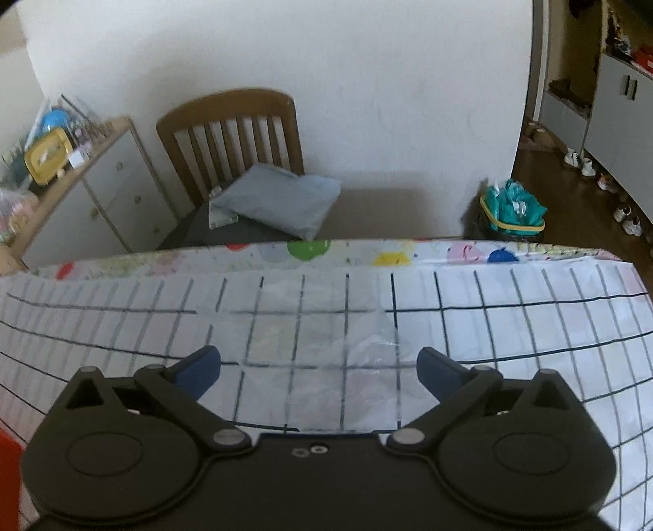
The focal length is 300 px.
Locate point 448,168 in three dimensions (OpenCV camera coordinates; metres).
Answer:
(0.433, -0.375, 0.925)

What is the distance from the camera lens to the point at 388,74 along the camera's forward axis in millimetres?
700

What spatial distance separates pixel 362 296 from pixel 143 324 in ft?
0.699

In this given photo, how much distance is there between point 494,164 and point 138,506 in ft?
3.811

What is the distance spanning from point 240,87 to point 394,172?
560 millimetres

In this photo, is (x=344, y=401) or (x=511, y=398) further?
(x=344, y=401)

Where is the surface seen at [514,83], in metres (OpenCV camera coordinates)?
(0.601, -0.605, 0.654)

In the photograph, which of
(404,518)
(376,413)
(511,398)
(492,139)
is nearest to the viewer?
(404,518)

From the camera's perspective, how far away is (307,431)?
18.7cm

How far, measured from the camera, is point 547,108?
169.8 centimetres

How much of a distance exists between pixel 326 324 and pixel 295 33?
0.785 m

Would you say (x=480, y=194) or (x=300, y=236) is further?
(x=480, y=194)

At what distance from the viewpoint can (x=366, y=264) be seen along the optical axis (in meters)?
0.269

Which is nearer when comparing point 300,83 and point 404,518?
point 404,518

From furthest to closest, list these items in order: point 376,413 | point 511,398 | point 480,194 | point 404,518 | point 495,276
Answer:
point 480,194 > point 495,276 > point 376,413 > point 511,398 > point 404,518

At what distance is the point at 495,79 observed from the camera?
25.96 inches

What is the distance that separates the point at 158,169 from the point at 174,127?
24.5 cm

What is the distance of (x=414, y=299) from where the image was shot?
24.0 centimetres

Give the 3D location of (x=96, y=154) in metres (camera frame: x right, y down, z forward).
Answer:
(-0.644, -0.356, 0.639)

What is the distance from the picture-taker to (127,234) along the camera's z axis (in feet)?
2.566

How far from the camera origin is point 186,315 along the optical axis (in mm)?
262

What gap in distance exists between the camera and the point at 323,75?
0.711m

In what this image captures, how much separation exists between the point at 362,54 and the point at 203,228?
636 millimetres
